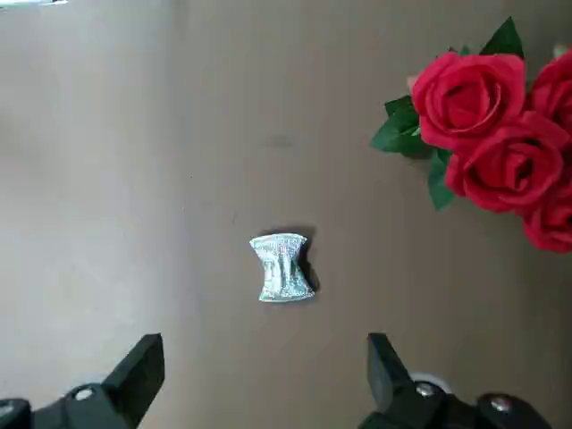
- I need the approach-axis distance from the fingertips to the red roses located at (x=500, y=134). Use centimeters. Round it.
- 7cm
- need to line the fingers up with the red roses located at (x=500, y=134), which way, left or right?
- Right
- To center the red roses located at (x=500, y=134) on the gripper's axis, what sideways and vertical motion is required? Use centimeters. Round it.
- Right: 14cm, then up: 10cm
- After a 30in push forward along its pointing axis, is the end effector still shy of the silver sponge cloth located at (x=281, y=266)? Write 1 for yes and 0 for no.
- 0
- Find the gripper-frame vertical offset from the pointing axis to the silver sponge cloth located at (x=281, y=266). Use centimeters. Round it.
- Down: 8cm
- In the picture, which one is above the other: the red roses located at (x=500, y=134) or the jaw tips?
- The red roses located at (x=500, y=134)
